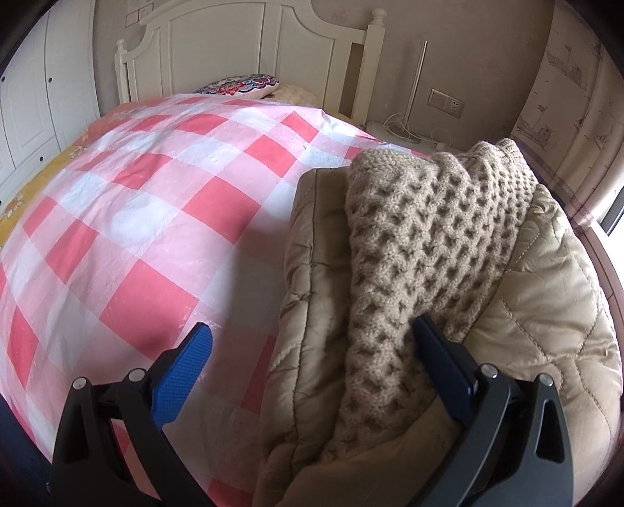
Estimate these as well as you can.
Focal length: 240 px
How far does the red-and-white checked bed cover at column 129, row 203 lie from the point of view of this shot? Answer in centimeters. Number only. 17.3
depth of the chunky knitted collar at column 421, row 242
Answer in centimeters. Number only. 10.7
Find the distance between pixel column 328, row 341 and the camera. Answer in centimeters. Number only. 11.0
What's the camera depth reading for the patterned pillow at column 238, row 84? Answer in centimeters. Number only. 65.8
